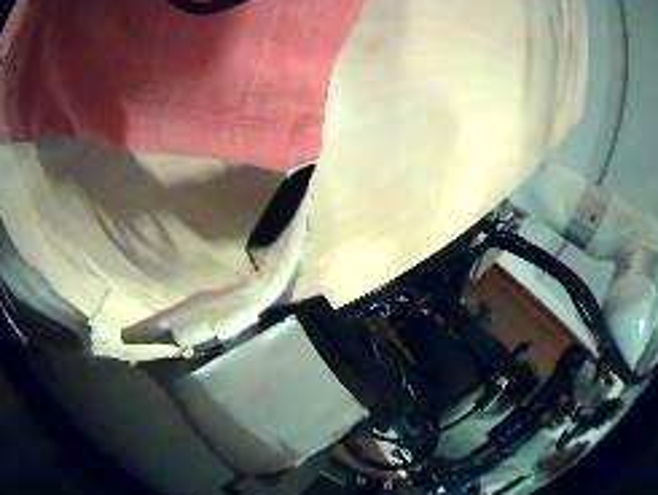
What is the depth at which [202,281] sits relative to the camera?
0.095 meters

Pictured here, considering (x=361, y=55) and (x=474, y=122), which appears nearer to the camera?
(x=361, y=55)

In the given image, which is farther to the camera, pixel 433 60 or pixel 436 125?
pixel 436 125

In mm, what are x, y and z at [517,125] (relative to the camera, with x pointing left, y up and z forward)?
(-150, 81, 99)

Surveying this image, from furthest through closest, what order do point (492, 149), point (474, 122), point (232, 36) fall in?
point (492, 149) > point (474, 122) > point (232, 36)

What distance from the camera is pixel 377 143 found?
2.86 inches

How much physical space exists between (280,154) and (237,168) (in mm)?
15

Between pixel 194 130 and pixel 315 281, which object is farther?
pixel 315 281

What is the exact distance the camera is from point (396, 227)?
4.57 inches

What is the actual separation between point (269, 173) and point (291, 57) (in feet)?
0.128

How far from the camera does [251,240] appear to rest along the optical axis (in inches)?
3.35

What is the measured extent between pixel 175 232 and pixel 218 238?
1.8 cm

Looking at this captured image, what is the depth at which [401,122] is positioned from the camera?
0.069m

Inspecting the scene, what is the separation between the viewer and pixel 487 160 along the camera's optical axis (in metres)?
0.110

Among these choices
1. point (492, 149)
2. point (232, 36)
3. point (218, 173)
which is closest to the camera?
point (232, 36)

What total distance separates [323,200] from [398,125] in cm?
4.5

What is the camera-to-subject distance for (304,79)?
0.153 ft

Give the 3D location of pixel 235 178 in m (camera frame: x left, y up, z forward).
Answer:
(0.033, 0.021, 0.064)

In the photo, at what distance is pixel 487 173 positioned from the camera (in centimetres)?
12.1

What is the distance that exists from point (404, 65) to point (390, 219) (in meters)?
0.077

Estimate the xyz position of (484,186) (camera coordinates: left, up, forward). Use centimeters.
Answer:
(-12.5, 3.9, 13.1)

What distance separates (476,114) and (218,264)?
6.10 inches

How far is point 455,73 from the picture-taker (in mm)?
58
